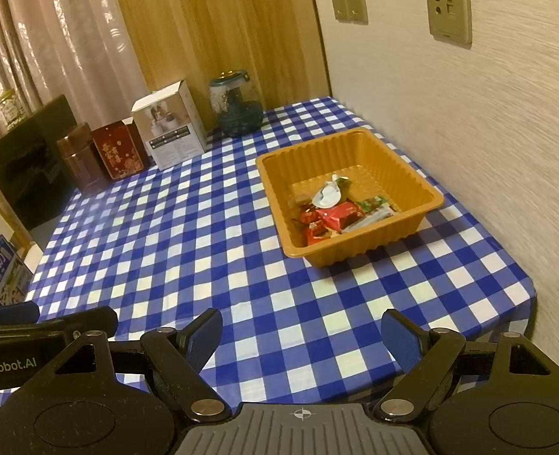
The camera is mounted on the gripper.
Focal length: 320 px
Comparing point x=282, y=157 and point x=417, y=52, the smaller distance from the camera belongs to point x=417, y=52.
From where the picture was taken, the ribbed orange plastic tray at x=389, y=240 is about 16.1 inches away.
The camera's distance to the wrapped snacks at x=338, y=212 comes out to 17.8 inches.
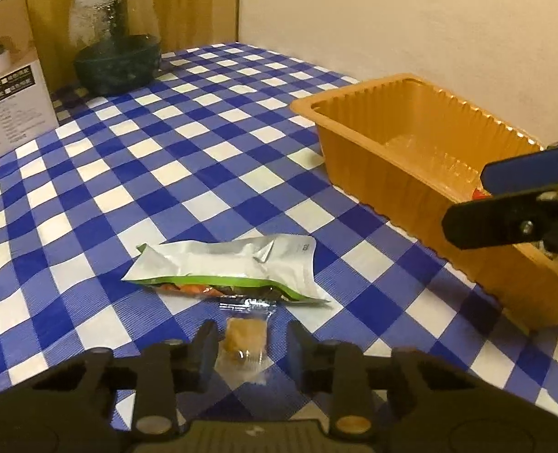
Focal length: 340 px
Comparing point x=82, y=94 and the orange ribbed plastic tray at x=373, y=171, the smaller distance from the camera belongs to the orange ribbed plastic tray at x=373, y=171.
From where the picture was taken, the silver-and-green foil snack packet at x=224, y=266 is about 7.1 inches away.
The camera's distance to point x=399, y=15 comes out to 14.9 inches.
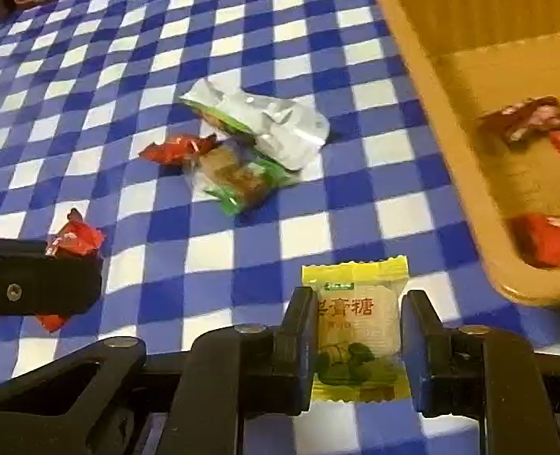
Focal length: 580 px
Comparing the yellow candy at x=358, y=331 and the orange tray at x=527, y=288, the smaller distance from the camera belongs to the yellow candy.
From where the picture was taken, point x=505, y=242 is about 8.1 inches away.
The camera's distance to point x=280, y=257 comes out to 12.3 inches.
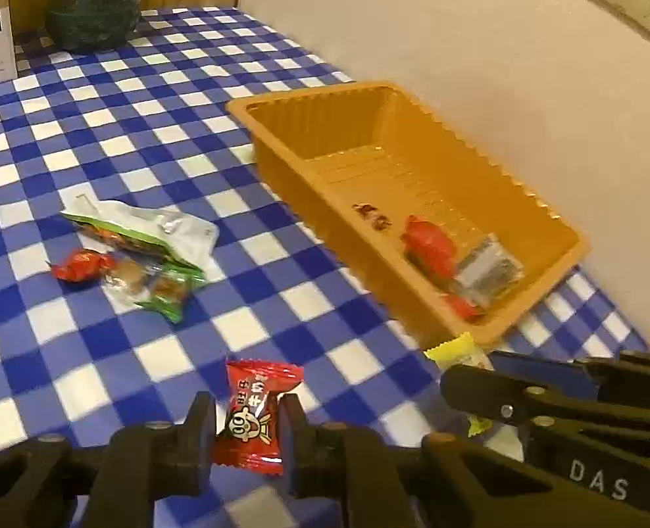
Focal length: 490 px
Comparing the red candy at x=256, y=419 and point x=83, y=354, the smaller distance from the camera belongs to the red candy at x=256, y=419.
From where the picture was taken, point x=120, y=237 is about 12.2 inches away.
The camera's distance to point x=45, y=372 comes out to 9.8 inches.
